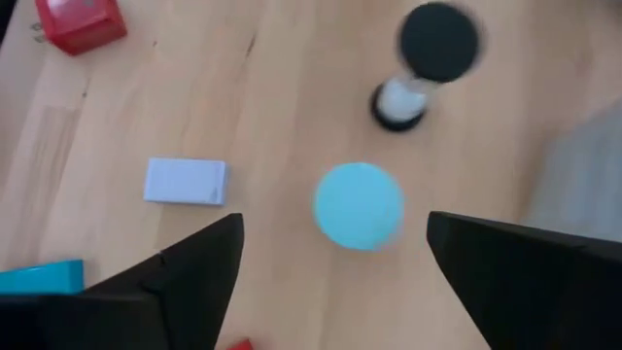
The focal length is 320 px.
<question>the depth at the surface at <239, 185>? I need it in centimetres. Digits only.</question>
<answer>26.1</answer>
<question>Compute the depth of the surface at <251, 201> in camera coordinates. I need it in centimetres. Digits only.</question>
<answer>25.9</answer>
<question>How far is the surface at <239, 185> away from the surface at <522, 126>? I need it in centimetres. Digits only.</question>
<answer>24.1</answer>
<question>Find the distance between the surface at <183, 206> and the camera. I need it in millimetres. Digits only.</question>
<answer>259</answer>
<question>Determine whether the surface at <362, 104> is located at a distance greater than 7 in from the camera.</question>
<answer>Yes</answer>
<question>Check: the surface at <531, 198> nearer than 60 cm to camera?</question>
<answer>Yes</answer>
